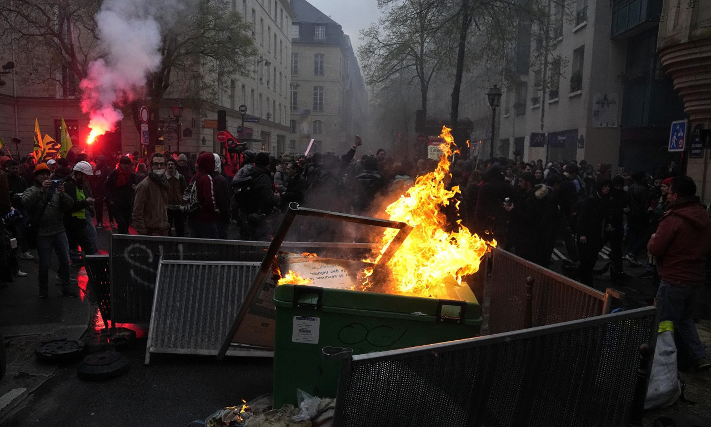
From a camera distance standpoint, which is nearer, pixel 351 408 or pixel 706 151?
pixel 351 408

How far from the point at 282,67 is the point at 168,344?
177 ft

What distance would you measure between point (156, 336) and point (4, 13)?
27.4 meters

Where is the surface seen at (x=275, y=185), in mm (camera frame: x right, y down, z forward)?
(-1424, -491, 9289)

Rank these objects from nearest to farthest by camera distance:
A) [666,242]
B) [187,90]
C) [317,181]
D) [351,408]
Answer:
[351,408]
[666,242]
[317,181]
[187,90]

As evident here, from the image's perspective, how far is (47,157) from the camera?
15.7m

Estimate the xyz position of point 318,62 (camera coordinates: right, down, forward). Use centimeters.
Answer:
(-481, -1965, 6775)

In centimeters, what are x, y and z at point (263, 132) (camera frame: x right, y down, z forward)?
(-849, -747, 4775)

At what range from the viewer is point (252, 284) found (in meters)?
3.91

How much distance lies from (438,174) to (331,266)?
1.79m

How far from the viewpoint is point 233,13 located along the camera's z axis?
25.4 meters

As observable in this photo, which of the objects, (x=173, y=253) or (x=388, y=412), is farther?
(x=173, y=253)

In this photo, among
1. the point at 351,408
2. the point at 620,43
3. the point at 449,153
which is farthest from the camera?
the point at 620,43

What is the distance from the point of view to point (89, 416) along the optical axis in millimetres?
3961

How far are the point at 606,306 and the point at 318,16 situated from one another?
72.3 meters

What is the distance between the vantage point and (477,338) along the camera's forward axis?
2.40 metres

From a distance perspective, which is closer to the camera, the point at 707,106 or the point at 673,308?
the point at 673,308

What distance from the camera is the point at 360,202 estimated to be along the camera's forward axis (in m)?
7.99

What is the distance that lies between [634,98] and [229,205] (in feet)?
60.7

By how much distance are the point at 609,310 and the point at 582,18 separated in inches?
880

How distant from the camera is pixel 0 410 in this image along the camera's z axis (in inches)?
157

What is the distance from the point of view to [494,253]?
570 cm

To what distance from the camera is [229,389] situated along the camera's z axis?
4465 mm
